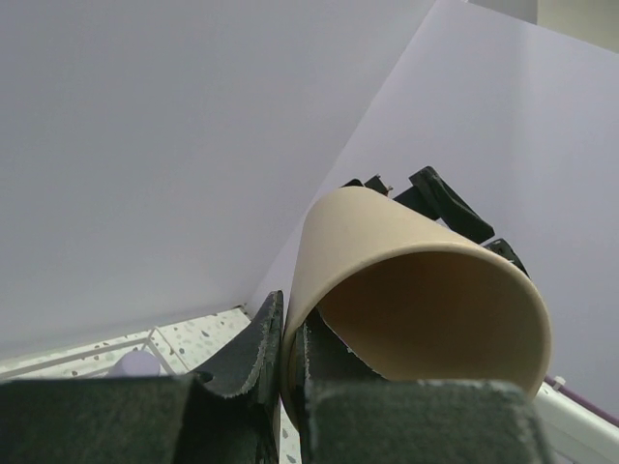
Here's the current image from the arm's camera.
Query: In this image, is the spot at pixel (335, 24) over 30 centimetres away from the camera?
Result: yes
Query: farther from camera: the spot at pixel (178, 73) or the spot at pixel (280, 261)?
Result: the spot at pixel (280, 261)
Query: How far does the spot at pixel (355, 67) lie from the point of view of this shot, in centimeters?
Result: 79.3 centimetres
